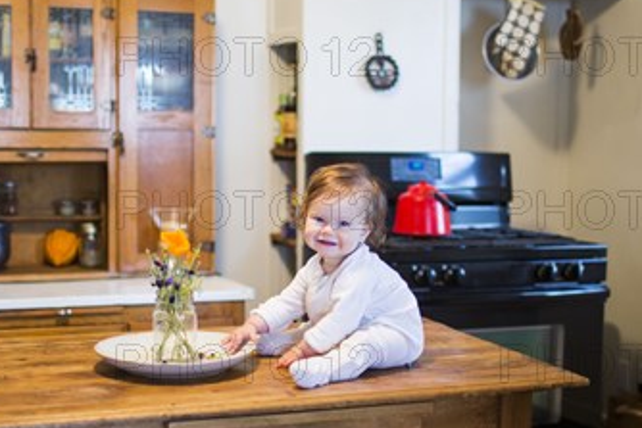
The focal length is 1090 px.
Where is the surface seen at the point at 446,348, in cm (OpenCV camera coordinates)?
(28, 30, 242)

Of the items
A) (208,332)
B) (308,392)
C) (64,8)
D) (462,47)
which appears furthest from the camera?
(462,47)

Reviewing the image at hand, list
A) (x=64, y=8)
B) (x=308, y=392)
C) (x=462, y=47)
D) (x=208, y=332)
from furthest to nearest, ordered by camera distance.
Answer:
(x=462, y=47)
(x=64, y=8)
(x=208, y=332)
(x=308, y=392)

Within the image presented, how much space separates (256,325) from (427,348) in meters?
0.40

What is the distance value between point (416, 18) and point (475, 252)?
967 mm

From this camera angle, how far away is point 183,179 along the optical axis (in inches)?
149

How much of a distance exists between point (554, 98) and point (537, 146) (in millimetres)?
216

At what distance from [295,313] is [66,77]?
1659 millimetres

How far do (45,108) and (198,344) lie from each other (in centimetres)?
162

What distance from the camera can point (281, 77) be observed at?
4.17m

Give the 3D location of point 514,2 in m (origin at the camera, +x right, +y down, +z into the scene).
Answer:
(0.72, -0.79, 4.15)

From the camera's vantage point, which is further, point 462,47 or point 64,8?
point 462,47

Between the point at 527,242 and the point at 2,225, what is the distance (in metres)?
1.78

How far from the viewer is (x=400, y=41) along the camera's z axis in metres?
3.97

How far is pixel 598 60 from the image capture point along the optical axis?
14.8 feet

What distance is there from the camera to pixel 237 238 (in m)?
4.18

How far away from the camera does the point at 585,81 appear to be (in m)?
4.57

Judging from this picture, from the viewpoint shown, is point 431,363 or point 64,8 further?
point 64,8

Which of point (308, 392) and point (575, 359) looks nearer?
point (308, 392)

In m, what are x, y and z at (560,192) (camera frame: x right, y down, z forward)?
(1.02, -0.09, 4.67)

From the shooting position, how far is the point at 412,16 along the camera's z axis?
398 cm

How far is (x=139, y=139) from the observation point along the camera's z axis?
3.71m

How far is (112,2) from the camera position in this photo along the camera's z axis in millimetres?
3648
